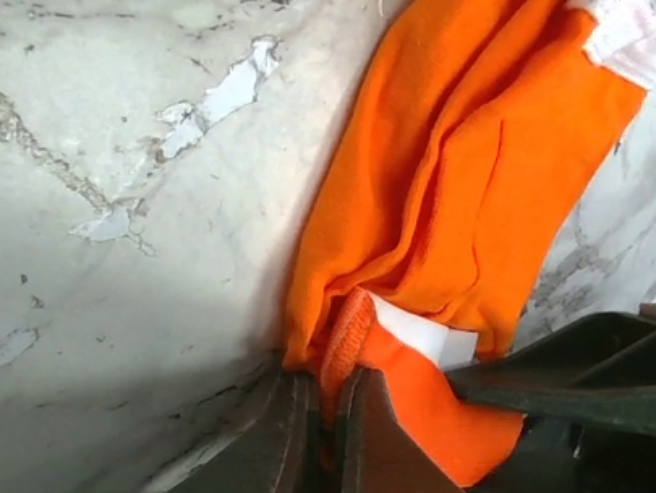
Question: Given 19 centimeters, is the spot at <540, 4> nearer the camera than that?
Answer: yes

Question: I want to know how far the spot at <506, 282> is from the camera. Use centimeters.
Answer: 17.4

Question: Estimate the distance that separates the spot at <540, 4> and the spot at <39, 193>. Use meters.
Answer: 0.108

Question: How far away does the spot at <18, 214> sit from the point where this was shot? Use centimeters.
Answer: 9.2

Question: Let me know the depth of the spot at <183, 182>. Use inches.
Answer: 4.4

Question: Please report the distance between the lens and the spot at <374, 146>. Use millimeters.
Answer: 136

